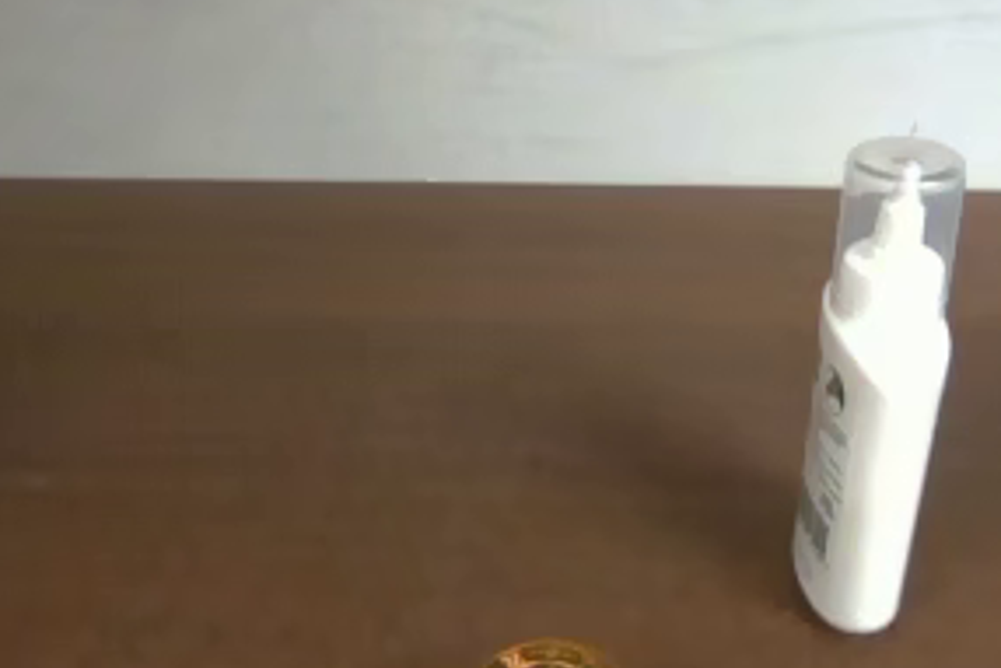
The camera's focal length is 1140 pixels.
Is the white squeeze bottle narrow enough for gripper fingers that max out at 20 mm? Answer in JSON.
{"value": false}
To be centred horizontally in the shot, must the white squeeze bottle move to the right or to the left? Answer in JSON.
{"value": "left"}
